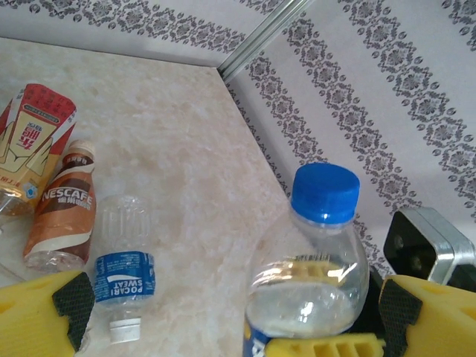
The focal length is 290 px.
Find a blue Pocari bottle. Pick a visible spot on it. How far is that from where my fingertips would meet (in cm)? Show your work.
Where the fingertips would meet: at (235, 287), depth ≈ 9.4 cm
Blue Pocari bottle: at (308, 284), depth ≈ 14.5 cm
Forward = object depth - fingertip depth = 14.5 - 9.4 = 5.1 cm
Right of the fingertips ≈ 3.7 cm
Down from the fingertips ≈ 1.7 cm
Distance = sqrt(forward^2 + right^2 + down^2) = sqrt(5.1^2 + 3.7^2 + 1.7^2) = 6.5 cm
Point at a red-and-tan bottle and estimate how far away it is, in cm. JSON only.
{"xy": [58, 243], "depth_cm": 27.4}
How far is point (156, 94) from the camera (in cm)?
55.6
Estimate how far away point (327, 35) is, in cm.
65.6
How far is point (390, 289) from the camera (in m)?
0.09
